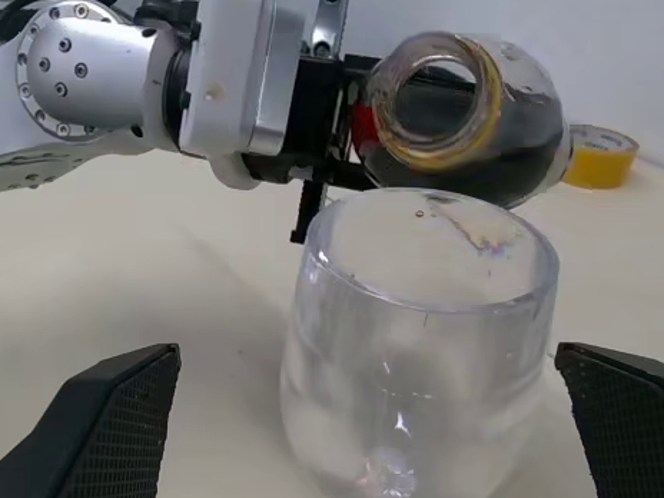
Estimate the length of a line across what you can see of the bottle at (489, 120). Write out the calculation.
Real size ≈ 6.4 cm
Edge pixels: (361, 99), (568, 134)
Size in the image = √((568 - 361)² + (134 - 99)²) = 210 px
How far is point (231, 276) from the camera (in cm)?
39.8
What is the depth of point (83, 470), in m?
0.06
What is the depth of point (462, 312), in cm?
11.9
